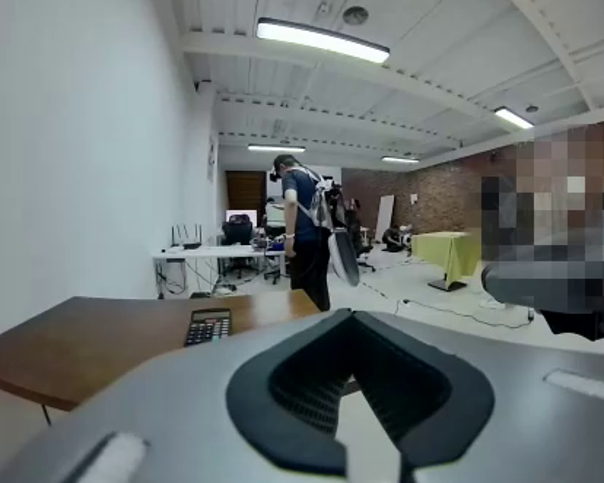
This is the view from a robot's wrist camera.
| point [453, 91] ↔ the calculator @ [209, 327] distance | 3.85 m |
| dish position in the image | not in frame |
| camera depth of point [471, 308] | 1.85 m |
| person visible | yes |
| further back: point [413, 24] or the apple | not found |
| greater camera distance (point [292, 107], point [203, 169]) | point [292, 107] |
